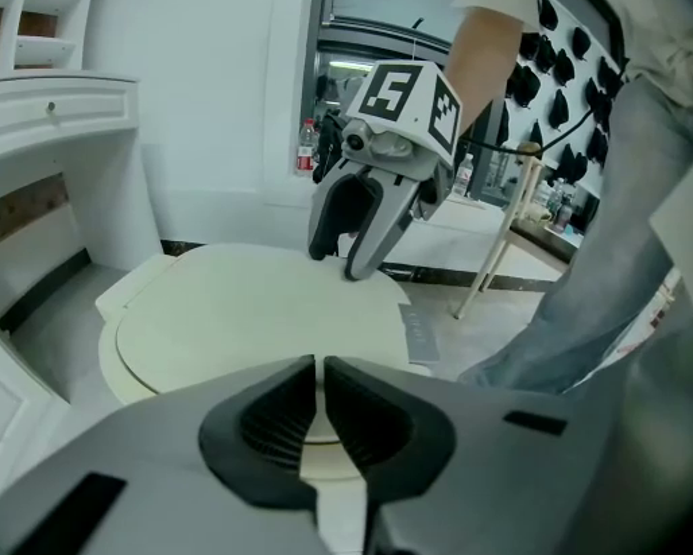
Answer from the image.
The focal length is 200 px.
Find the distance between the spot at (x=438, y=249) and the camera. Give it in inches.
About 33.2 in.
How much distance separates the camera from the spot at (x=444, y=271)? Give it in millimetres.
Around 910 mm.
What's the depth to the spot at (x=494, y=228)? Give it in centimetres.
The depth is 80.7 cm.
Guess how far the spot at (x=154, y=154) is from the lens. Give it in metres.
It's roughly 0.494 m from the lens.
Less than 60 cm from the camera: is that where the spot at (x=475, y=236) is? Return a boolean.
False
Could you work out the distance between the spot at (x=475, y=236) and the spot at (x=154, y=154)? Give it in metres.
Approximately 1.380 m.
